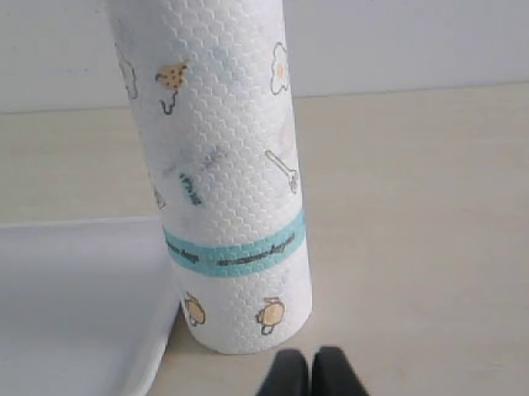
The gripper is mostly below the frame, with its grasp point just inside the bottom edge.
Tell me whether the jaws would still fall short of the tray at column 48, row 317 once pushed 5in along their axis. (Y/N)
Y
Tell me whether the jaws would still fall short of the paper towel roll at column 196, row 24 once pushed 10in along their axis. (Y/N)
N
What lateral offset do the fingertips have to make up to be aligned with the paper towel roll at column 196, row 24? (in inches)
Best guess: 1.8in to the left.
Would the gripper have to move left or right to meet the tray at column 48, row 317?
Left!
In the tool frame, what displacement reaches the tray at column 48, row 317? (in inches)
Shift 6.8in to the left, 4.9in down and 10.3in forward.
